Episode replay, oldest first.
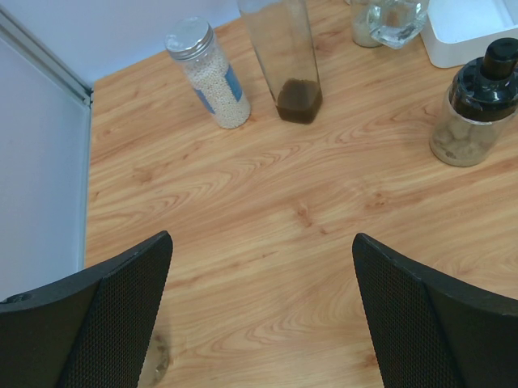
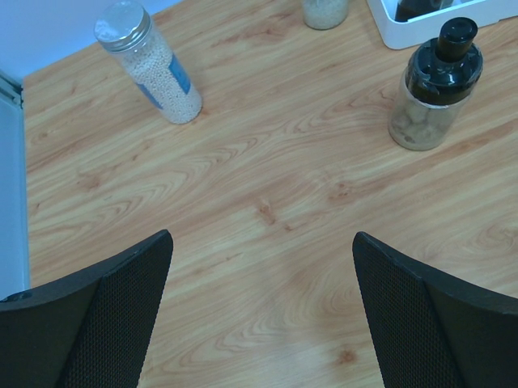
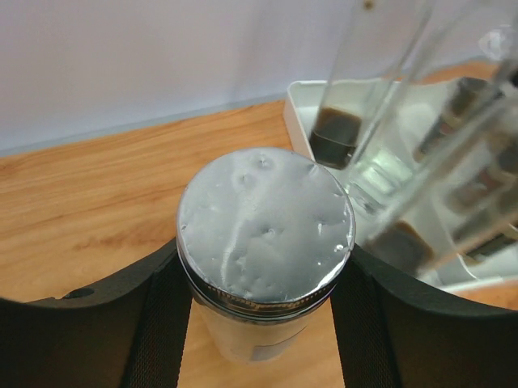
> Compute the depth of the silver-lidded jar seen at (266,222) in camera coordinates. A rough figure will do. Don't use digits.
Ten centimetres
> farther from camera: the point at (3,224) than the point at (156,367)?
Yes
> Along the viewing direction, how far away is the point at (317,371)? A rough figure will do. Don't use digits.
Twenty-six centimetres
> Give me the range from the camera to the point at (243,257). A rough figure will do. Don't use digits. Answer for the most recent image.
Nine centimetres
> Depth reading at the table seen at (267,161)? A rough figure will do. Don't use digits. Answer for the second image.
Thirty-nine centimetres
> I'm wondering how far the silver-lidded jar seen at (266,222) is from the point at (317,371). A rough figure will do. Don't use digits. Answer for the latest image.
Twenty-two centimetres
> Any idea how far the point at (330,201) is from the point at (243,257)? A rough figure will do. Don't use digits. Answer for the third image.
Three centimetres
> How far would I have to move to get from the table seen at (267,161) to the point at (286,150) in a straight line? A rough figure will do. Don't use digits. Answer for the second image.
Three centimetres
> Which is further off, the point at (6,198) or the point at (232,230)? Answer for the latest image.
The point at (6,198)
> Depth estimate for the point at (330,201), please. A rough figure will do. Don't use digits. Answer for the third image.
Ten centimetres
